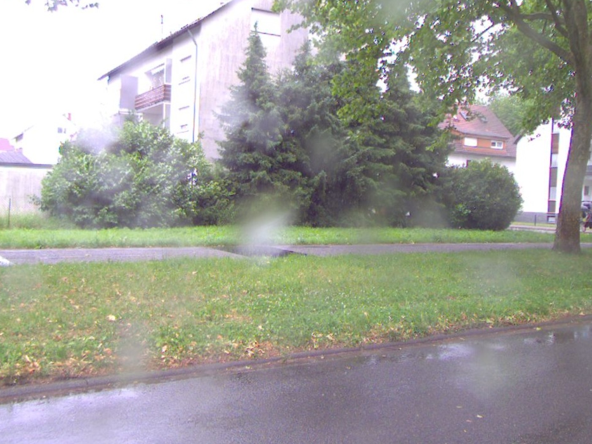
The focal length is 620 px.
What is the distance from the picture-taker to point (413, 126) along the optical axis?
3430 cm

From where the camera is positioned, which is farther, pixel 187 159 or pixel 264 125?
pixel 264 125

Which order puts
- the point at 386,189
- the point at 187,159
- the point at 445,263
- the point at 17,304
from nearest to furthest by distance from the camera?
the point at 17,304 < the point at 445,263 < the point at 187,159 < the point at 386,189

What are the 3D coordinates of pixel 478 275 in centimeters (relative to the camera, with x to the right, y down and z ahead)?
(304, 87, 1095)

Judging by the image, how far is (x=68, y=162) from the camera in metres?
23.9

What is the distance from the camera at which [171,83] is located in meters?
36.5

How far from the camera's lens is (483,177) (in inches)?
1420

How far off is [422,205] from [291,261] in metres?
24.5

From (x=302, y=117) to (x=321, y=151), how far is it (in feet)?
7.08

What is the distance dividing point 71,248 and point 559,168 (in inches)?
486

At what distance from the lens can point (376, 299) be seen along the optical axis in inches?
337

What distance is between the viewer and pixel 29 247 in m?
12.1

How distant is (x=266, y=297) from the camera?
25.6ft

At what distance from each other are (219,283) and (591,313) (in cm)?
533

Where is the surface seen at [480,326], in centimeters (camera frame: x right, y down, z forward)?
(227, 125, 813)

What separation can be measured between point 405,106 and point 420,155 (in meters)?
2.67

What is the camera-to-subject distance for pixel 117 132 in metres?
25.8

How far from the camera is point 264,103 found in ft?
96.7

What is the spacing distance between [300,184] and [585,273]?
62.9 feet

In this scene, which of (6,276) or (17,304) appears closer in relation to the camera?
(17,304)

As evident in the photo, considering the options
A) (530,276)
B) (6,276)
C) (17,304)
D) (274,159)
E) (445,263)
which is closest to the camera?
(17,304)

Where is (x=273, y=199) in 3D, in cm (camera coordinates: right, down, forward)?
(-115, -105, 2972)
